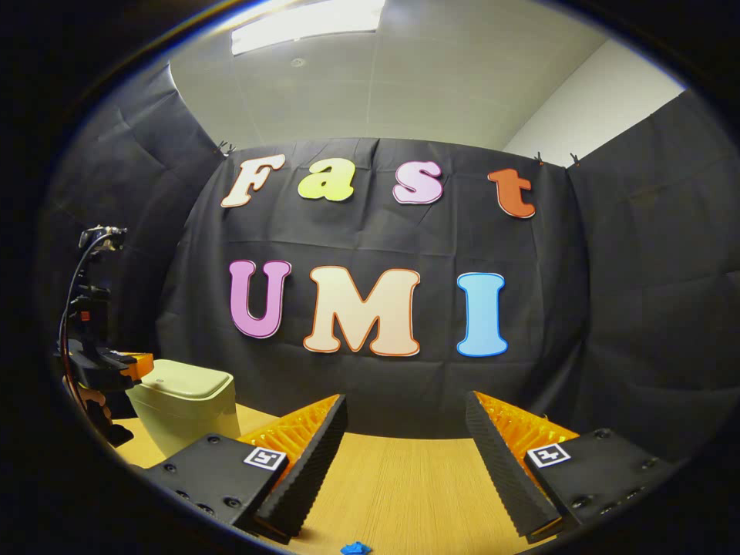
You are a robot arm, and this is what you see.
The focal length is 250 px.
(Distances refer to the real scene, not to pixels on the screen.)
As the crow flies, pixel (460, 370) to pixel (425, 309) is 10 in.
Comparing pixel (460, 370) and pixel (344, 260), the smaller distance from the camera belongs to pixel (460, 370).
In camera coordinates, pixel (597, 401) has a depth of 18 in.
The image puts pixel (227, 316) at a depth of 32 in.
